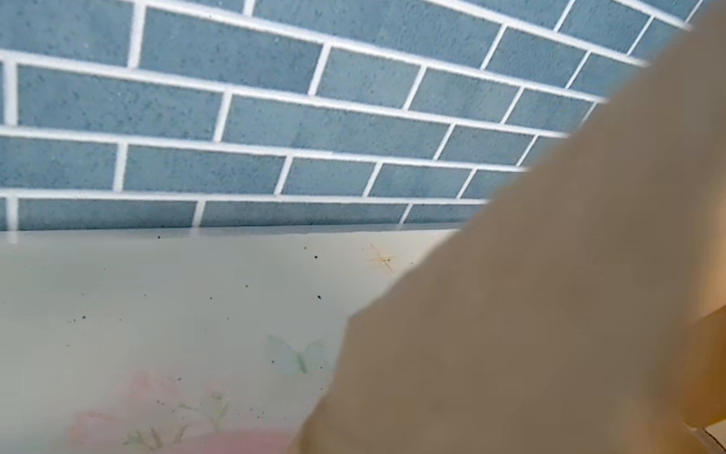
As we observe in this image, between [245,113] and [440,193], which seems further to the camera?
[440,193]

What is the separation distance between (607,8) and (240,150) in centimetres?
35.3

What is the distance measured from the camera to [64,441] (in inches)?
9.75

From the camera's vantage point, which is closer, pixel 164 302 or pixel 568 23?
pixel 164 302

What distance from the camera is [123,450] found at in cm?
25.5

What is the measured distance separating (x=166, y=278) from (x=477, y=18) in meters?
0.301

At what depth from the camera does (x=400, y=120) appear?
490 millimetres

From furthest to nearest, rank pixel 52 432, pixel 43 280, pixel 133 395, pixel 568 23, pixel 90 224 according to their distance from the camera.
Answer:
pixel 568 23 > pixel 90 224 > pixel 43 280 > pixel 133 395 > pixel 52 432

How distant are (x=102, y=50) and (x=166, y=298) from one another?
13.7cm

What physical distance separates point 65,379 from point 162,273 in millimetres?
97

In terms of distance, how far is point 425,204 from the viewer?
58.2cm

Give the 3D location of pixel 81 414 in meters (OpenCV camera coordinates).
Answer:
(-0.140, 0.087, 0.261)

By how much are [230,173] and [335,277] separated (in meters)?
0.108

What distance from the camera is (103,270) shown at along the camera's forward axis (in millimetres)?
339

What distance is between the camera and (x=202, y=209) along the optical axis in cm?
43.7

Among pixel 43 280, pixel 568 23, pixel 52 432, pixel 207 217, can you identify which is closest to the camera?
pixel 52 432

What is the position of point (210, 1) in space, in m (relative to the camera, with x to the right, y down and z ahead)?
(-0.091, -0.120, 0.349)

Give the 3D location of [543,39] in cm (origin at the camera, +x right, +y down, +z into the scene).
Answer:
(15.5, -14.6, 52.3)

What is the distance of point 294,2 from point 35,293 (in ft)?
0.745

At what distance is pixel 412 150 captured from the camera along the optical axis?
52.1 centimetres

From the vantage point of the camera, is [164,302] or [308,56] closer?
[164,302]

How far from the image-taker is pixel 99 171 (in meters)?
0.374

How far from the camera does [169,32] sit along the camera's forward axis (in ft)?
1.137
